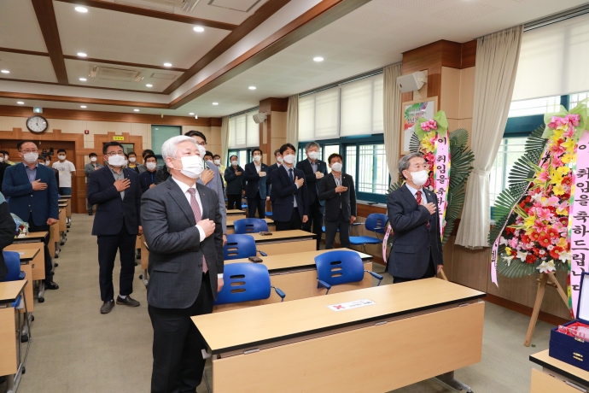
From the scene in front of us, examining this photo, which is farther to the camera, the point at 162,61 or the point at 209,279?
the point at 162,61

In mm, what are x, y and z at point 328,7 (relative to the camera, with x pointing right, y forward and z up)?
(318, 3641, 1784)

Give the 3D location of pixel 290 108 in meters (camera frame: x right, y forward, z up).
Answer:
(-0.09, 8.61, 1.97)

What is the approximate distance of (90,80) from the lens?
850cm

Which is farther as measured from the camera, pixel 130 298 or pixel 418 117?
pixel 418 117

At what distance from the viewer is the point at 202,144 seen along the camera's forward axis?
3223 mm

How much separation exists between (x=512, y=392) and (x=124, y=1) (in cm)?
510

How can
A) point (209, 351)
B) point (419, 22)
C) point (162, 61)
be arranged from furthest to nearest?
point (162, 61) > point (419, 22) > point (209, 351)

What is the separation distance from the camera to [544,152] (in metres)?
3.21

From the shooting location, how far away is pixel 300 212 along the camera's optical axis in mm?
5238

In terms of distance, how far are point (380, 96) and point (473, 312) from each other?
4.49 m

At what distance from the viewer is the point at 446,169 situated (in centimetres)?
414

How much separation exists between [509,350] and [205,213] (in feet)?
9.43

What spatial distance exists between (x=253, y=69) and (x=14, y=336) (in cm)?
487

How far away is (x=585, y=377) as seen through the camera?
63.8 inches

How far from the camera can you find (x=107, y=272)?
3.94 m

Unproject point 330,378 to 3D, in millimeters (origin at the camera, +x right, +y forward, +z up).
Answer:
(190, 2025, -956)

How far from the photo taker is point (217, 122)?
516 inches

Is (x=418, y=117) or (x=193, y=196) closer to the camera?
(x=193, y=196)

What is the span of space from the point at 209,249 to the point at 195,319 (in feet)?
1.25

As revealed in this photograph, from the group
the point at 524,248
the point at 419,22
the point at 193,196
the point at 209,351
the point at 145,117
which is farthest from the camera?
the point at 145,117

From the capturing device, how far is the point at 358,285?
3352 millimetres

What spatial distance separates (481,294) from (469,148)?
255cm
